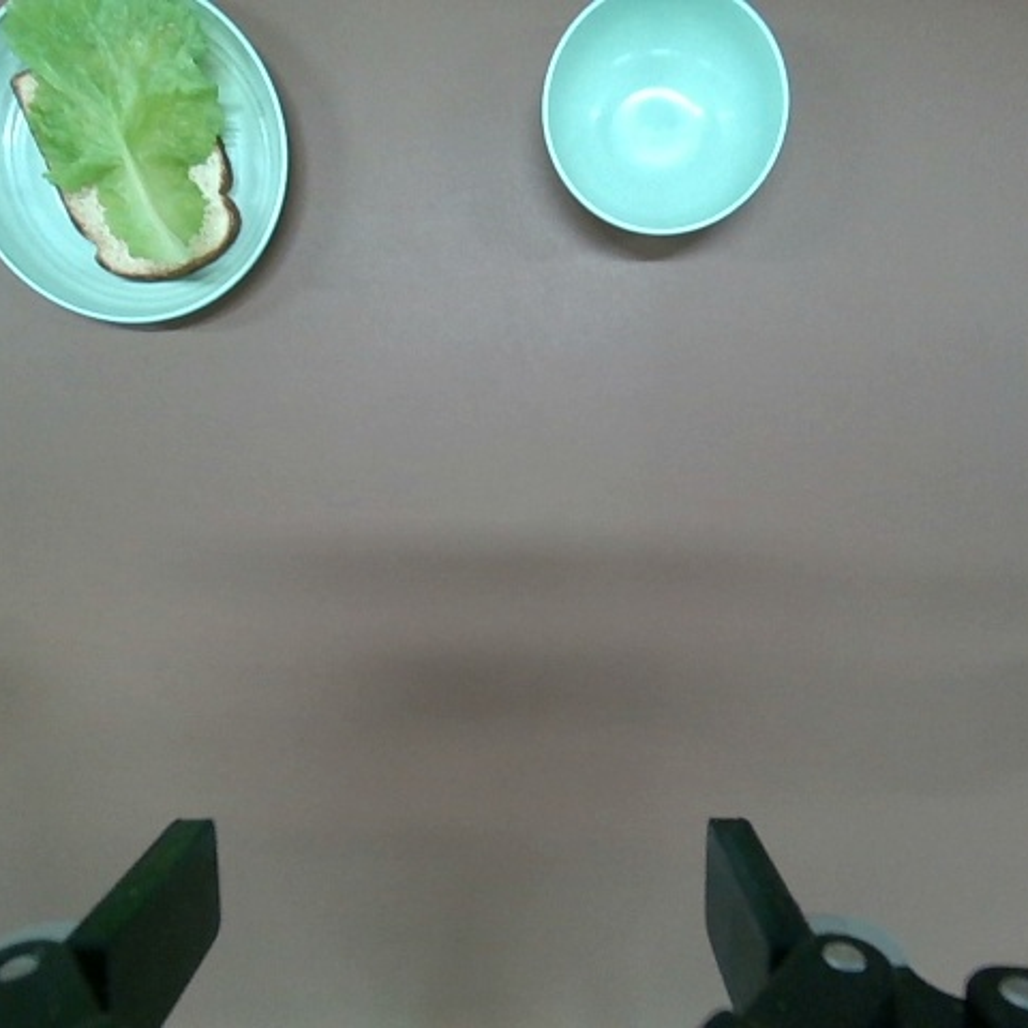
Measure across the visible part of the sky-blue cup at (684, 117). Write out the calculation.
True size ≈ 13.7 cm
Edges: (542, 117), (787, 117)
Apparent size = 787 - 542 = 245 px
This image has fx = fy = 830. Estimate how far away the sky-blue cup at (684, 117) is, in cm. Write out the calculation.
Depth = focal length · true size / apparent size = 830 · 13.7 / 245 = 46.4 cm
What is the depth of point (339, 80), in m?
0.506
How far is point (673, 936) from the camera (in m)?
0.605
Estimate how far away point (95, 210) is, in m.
0.497
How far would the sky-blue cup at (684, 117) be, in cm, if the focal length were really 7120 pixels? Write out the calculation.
Depth = focal length · true size / apparent size = 7120 · 13.7 / 245 = 398.1 cm
